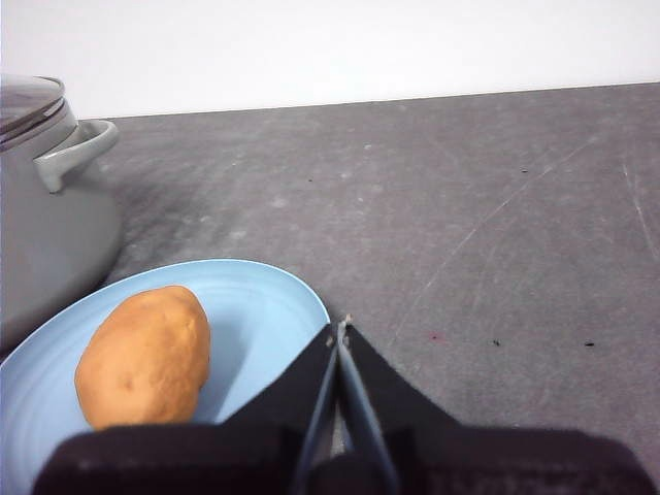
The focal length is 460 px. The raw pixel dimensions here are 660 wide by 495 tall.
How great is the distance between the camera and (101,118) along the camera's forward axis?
82.2 centimetres

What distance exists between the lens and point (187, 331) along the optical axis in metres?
0.250

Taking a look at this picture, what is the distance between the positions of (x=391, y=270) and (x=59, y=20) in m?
0.711

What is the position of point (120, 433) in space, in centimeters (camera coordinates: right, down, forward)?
(-2.6, 2.2, 5.6)

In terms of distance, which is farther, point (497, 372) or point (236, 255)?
point (236, 255)

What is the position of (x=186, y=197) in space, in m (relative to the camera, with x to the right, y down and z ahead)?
(-0.168, -0.054, 0.514)

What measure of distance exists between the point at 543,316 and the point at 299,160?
0.356 meters

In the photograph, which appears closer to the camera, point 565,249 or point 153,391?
point 153,391

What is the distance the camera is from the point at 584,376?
0.257 meters

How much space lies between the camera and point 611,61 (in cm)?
64.7

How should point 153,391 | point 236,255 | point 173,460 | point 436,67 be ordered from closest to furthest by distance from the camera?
1. point 173,460
2. point 153,391
3. point 236,255
4. point 436,67

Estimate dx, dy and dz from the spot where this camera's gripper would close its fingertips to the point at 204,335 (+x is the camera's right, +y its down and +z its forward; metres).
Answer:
(-0.076, 0.025, 0.131)

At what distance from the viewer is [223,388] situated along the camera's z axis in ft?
0.900

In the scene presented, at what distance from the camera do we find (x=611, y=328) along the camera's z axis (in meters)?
0.283

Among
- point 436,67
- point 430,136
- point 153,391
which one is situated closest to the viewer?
point 153,391

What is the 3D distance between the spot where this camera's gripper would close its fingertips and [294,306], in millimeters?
188

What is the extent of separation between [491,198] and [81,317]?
34.9 cm

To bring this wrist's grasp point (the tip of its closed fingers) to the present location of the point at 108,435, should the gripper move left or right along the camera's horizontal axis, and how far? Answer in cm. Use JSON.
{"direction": "left", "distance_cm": 2.7}

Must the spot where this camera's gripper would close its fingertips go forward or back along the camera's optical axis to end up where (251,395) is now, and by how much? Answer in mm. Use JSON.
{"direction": "forward", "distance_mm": 133}

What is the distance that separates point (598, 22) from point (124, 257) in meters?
0.654

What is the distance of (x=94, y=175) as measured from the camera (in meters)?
0.348

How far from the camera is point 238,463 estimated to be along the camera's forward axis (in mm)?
52

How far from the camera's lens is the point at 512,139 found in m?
0.541

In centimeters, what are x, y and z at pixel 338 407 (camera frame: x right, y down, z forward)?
(0.0, 4.2, 12.1)

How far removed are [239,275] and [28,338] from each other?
0.138 meters

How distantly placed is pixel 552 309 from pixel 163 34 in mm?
691
